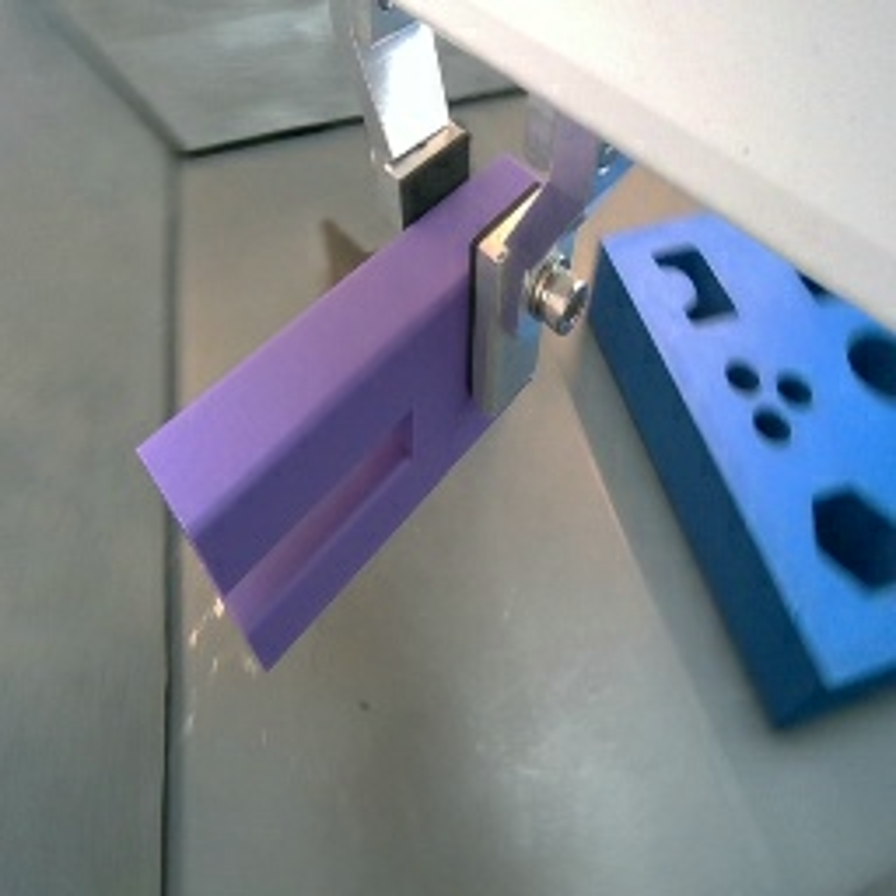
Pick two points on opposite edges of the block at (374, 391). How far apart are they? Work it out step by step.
Real size ≈ 5.4 cm
Endpoints: (307, 311), (442, 473)
Size in the image = √((442 − 307)² + (473 − 311)²) = 211 px
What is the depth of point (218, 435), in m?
0.101
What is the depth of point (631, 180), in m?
0.465
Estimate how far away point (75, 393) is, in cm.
30.3
